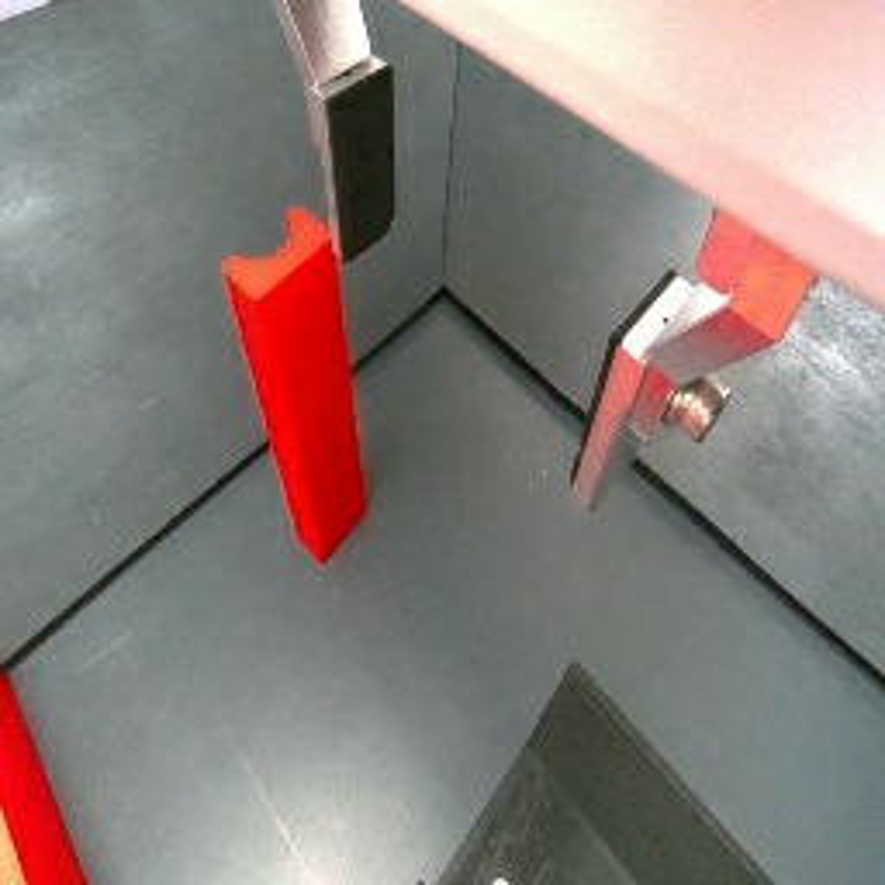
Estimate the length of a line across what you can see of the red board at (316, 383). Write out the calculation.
True span ≈ 4.2 cm
Endpoints: (262, 395), (350, 376)
Span in pixels = √((350 − 262)² + (395 − 376)²) = 90 px
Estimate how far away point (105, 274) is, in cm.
29.6
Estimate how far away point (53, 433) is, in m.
0.285
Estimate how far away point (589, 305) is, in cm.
35.3
